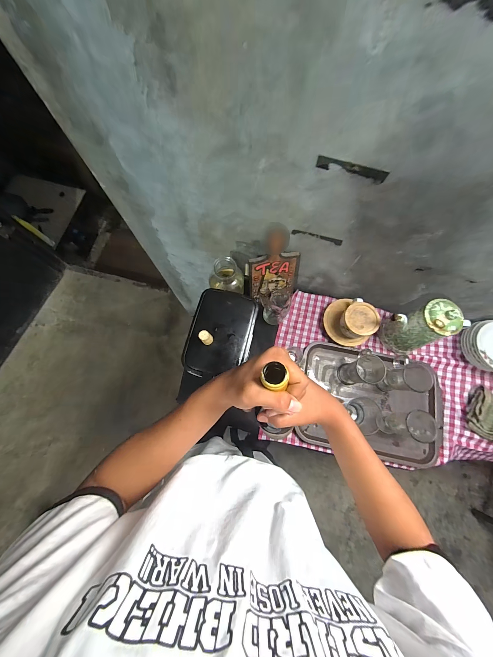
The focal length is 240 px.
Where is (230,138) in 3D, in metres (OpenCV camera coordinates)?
(-0.027, -0.329, 0.406)

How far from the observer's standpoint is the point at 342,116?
33.3 cm

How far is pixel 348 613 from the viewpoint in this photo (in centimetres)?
20.3

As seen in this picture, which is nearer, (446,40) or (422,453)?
(446,40)

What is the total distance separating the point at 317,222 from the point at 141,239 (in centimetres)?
59.1

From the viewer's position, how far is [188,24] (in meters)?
0.291

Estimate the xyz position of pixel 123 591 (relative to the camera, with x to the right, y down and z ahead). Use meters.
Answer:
(-0.087, 0.186, 0.166)

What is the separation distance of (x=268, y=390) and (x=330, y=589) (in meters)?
0.192

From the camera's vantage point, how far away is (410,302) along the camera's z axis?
0.728m

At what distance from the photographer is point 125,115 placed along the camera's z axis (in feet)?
1.352

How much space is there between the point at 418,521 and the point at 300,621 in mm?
242

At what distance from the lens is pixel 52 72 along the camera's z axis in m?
0.375

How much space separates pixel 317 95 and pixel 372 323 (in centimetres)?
54.6

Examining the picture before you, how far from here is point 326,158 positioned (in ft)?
1.299

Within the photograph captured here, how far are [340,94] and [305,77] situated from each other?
5.1cm

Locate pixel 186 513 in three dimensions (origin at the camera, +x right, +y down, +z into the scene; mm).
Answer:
(-67, 205, 261)

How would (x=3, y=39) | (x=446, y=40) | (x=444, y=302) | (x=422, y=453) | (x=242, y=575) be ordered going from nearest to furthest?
(x=242, y=575) → (x=446, y=40) → (x=3, y=39) → (x=444, y=302) → (x=422, y=453)

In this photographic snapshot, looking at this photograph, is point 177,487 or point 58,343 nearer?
point 177,487

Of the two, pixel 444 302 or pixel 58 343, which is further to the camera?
pixel 58 343

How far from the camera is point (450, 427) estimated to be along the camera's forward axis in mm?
698

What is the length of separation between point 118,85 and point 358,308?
0.694 m

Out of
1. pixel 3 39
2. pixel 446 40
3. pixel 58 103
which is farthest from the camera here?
pixel 58 103

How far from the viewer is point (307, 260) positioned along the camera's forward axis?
26.73 inches
